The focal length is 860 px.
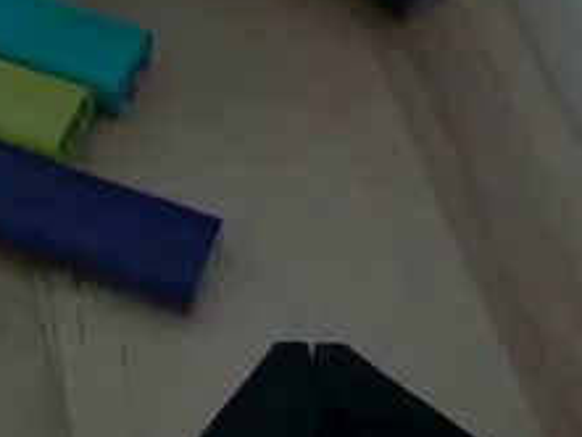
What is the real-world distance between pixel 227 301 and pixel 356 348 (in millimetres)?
35

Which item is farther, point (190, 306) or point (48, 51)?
point (48, 51)

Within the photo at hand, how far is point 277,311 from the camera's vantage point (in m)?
0.22

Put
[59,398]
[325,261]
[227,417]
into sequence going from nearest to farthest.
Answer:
[227,417] < [59,398] < [325,261]

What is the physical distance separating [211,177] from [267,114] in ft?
0.09

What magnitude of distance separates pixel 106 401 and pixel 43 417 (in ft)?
0.05

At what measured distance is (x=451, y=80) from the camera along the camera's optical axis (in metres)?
0.27

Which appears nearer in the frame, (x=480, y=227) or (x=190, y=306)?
(x=190, y=306)

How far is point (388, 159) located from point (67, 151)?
9.1 centimetres

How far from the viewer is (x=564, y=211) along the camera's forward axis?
247 mm

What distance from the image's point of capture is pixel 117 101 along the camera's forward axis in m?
0.24

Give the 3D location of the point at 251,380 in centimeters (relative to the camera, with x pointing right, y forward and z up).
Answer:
(-0.4, 9.2, -1.7)

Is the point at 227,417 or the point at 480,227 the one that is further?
the point at 480,227

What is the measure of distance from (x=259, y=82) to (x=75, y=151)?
0.194ft

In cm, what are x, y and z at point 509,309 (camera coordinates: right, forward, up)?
(5.7, 23.0, -2.4)

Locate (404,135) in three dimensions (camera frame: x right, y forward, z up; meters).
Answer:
(0.032, 0.254, 0.024)

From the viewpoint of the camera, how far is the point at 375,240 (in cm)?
23.5

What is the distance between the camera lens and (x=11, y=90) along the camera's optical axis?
228 mm

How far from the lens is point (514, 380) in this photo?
0.22 m

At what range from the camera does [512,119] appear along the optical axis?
0.26m

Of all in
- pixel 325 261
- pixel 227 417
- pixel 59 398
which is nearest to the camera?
pixel 227 417

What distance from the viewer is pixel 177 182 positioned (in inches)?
9.31

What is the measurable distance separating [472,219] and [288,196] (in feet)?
0.17
